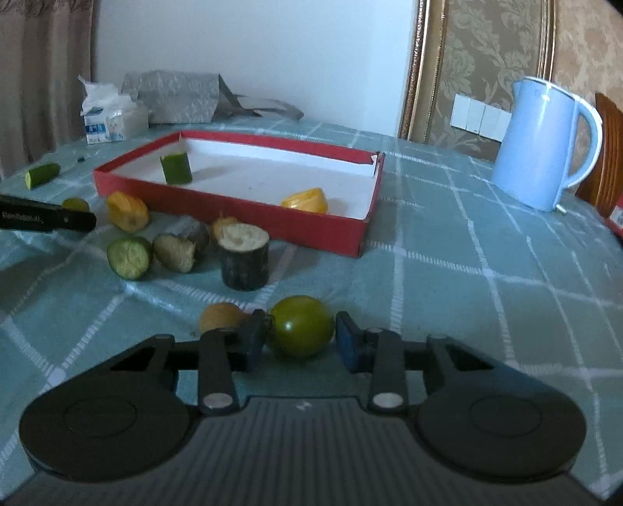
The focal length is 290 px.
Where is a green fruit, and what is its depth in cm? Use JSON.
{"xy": [303, 322], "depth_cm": 12.7}
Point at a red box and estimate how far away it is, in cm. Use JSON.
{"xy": [349, 171], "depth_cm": 37.7}
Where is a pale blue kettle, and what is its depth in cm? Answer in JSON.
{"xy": [530, 169], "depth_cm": 37.9}
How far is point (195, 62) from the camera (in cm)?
79.0
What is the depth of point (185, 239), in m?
0.19
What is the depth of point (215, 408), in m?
0.05
